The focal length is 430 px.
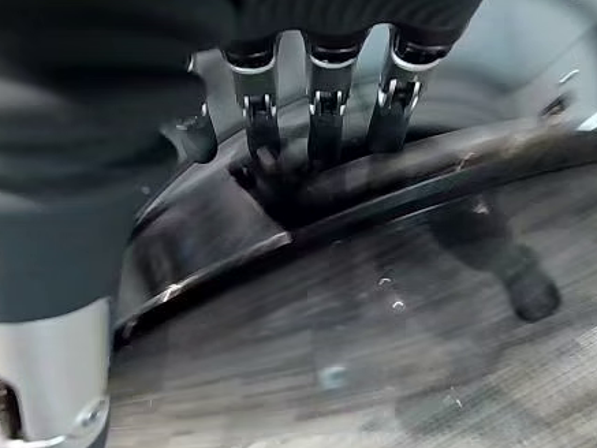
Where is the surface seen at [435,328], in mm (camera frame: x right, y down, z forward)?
(82, 63, 259)

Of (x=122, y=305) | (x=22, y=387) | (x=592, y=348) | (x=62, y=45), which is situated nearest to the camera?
(x=62, y=45)

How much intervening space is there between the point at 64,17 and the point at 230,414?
230 mm

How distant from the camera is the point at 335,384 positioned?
0.246m

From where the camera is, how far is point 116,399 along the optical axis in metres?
0.212

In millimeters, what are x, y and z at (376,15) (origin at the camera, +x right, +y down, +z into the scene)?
(14, -37, 84)

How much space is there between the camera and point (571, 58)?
19.9cm

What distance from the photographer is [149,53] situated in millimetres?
63

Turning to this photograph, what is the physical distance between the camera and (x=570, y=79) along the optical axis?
8.04 inches

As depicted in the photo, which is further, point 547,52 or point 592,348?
point 592,348

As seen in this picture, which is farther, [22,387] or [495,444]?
[495,444]

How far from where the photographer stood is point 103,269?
82 millimetres

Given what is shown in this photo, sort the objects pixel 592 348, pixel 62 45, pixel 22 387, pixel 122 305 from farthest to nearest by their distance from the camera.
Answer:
pixel 592 348 → pixel 122 305 → pixel 22 387 → pixel 62 45

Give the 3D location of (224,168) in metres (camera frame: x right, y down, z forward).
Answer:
(-0.029, -0.021, 0.171)

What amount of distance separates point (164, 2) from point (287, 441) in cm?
76.5

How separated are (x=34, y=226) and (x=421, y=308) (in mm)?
206

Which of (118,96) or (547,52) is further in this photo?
(547,52)

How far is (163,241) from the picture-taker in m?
0.177

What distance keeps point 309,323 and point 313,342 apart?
0.054 feet

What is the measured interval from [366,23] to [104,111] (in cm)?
5.0

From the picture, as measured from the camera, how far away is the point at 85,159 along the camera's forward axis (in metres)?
0.065

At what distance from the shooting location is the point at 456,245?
8.20 inches

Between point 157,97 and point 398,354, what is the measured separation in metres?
0.226
